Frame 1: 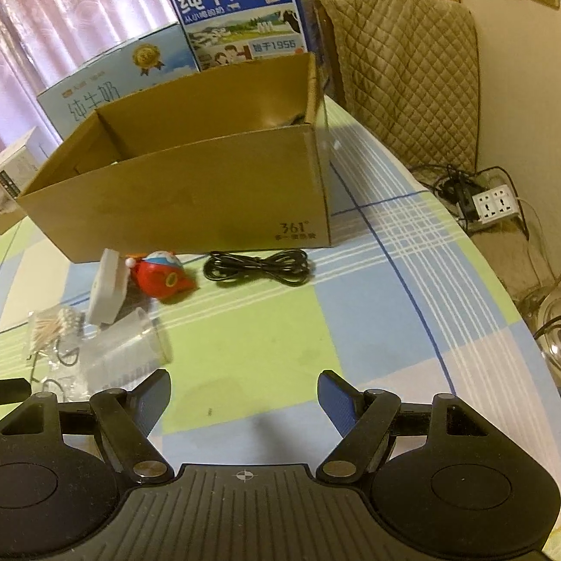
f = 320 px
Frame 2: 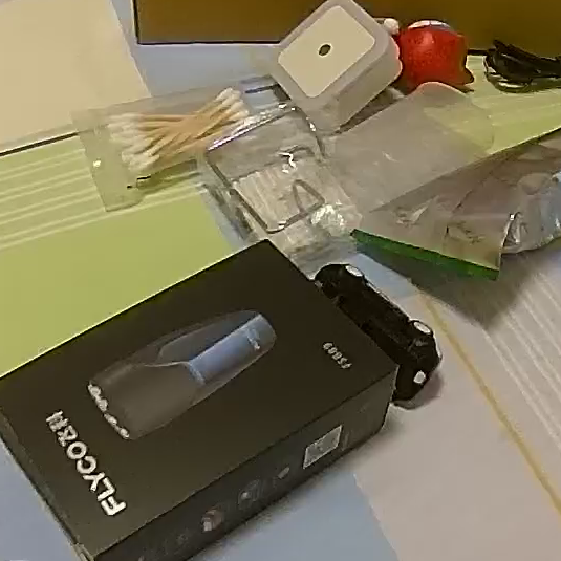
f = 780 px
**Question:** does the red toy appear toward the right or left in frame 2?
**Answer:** right

